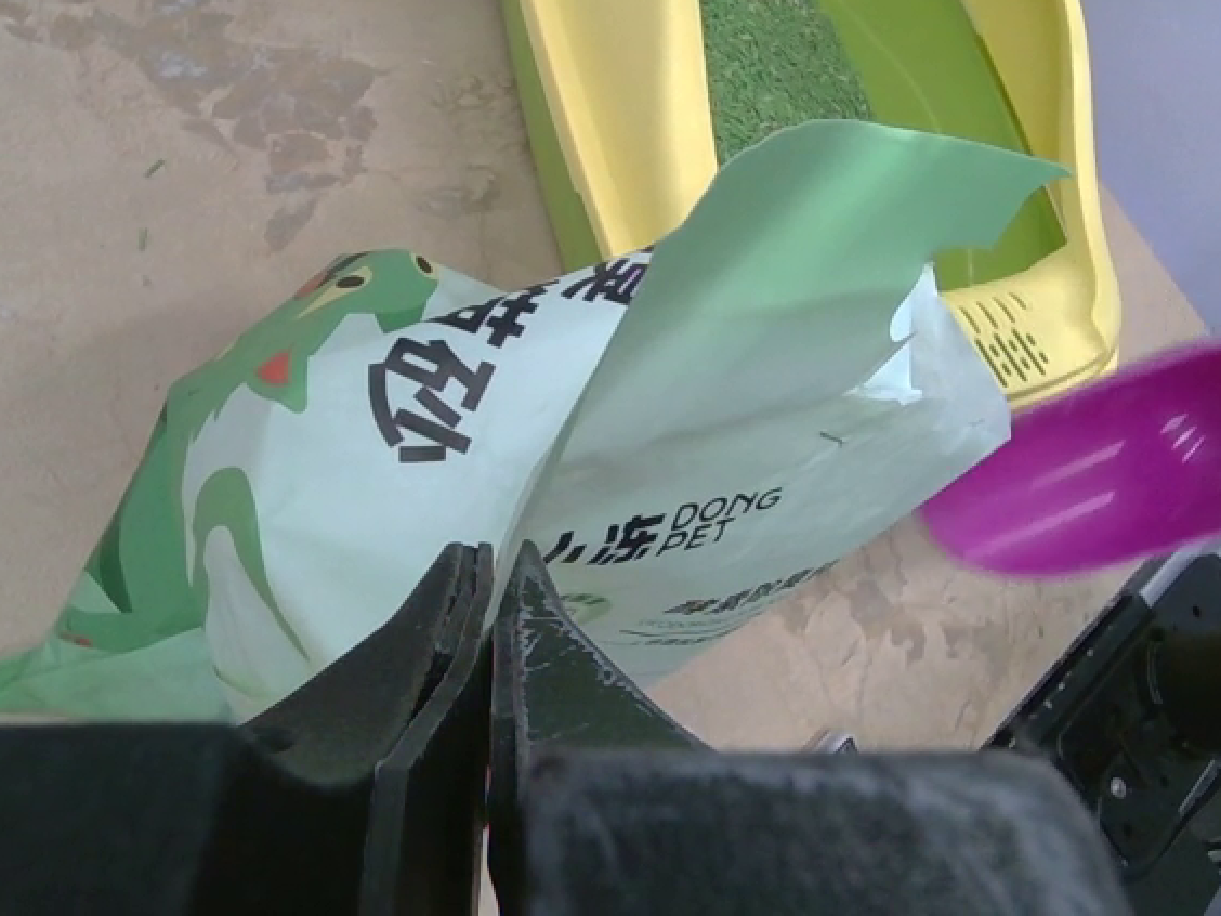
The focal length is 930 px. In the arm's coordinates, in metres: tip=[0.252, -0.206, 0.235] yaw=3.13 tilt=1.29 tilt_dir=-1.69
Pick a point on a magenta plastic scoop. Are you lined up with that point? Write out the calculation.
Magenta plastic scoop: at (1189, 449)
Going straight down, the gripper lands at: (294, 719)
Error right in the picture ≈ 0.233 m
Error up in the picture ≈ 0.068 m
Picture right, in the arm's axes = (cos(yaw), sin(yaw)) = (cos(3.13), sin(3.13)) = (-1.000, 0.012)
Picture up, in the arm's axes = (-sin(yaw), cos(yaw)) = (-0.012, -1.000)
Move = error right × picture right + error up × picture up = 0.233 × (-1.000, 0.012) + 0.068 × (-0.012, -1.000) = (-0.234, -0.065) m
New position = tip + move = (0.252, -0.206) + (-0.234, -0.065) = (0.018, -0.271) m
Distance to move = √((-0.234)² + (-0.065)²) = 0.243 m
Lined up (within 0.02 m)? 0.243 ≥ 0.02, so no
